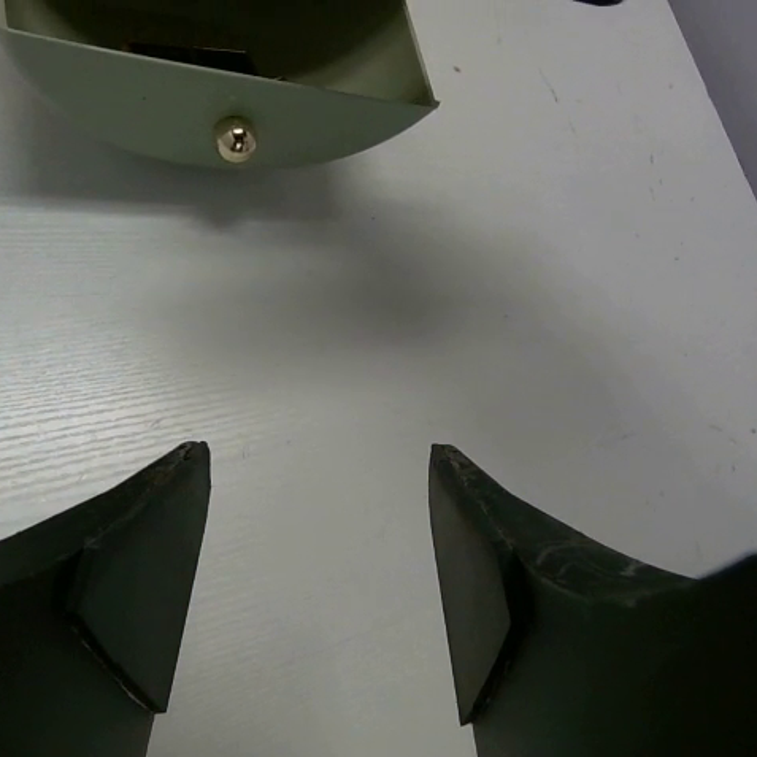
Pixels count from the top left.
- What distance is the small gold knob at pixel (235,135) from the robot's fingertips?
- ~9 inches
